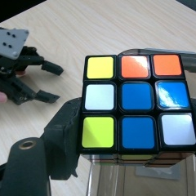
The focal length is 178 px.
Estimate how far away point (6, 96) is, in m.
0.290
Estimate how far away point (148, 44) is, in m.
0.422
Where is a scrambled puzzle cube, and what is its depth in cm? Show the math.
Pixel: (137, 107)
Opposite edges: (81, 112), (192, 109)
Span in pixels = sqrt((192 - 81)**2 + (112 - 109)**2) = 111 px
Physical span ~ 5.4 cm
Distance from the camera = focal length * physical span / span in pixels = 178 * 5.4 / 111 = 8.7 cm
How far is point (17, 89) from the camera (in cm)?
29.5
